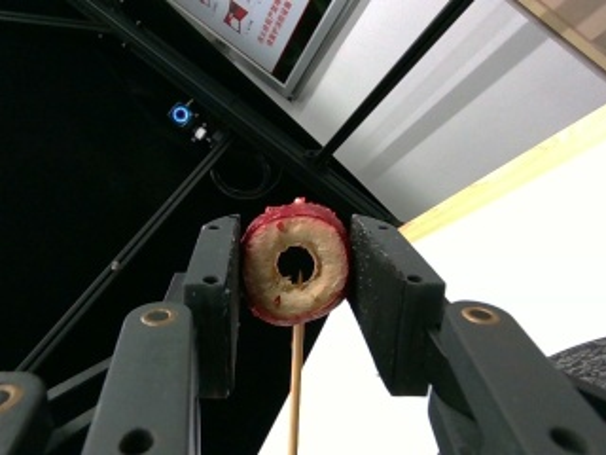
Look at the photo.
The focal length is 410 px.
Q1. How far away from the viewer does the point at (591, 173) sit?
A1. The depth is 318 millimeters.

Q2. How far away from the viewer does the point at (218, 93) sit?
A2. The depth is 1431 millimeters.

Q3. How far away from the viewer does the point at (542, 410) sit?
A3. The depth is 53 millimeters.

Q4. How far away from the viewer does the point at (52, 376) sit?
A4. The depth is 1040 millimeters.

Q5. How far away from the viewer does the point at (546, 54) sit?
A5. The depth is 1228 millimeters.

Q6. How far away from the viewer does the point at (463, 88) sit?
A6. The depth is 1387 millimeters.

